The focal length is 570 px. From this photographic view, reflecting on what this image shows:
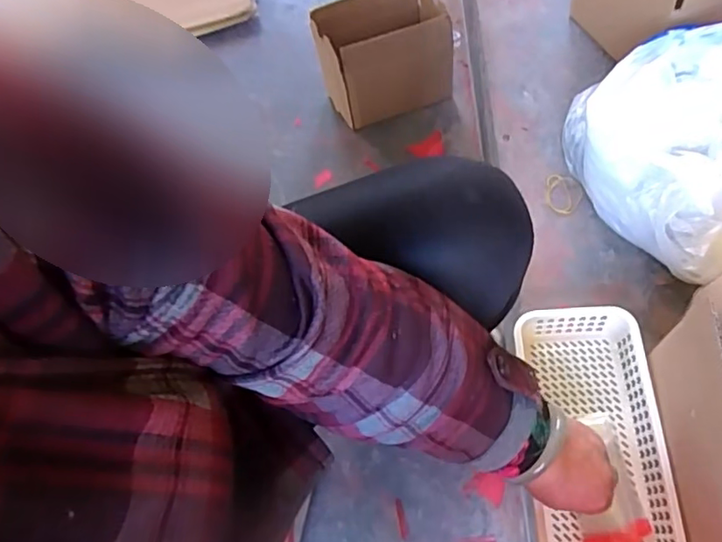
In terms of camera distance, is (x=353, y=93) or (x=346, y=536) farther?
(x=353, y=93)

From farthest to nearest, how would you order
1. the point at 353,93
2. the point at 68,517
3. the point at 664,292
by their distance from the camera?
the point at 353,93
the point at 664,292
the point at 68,517

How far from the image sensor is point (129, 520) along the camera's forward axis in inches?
8.94

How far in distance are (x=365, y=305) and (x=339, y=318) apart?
0.74 inches

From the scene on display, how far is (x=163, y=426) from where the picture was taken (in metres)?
0.249

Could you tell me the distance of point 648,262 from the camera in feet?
2.050

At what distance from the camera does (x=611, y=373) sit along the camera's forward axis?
1.901ft

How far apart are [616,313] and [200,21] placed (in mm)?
1059

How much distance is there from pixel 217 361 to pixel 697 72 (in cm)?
61.3

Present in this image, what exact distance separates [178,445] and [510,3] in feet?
2.747

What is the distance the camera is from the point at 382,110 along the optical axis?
40.28 inches

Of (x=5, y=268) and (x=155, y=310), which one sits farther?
(x=155, y=310)

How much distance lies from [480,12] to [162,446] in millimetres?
830

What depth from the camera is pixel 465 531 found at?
0.722 m

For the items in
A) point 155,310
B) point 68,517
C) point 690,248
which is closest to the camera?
point 68,517

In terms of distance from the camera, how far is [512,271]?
0.418 m

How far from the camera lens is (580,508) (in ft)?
1.510

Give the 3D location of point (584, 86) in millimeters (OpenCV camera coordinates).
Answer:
(306, -253, 732)

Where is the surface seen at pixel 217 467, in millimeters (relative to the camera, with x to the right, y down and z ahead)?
(-65, 91, 279)

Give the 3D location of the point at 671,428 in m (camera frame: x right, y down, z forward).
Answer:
(0.284, 0.144, 0.487)

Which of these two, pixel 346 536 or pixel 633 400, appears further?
pixel 346 536

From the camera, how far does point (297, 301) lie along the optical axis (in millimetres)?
294

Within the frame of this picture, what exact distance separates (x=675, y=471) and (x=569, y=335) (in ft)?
0.564
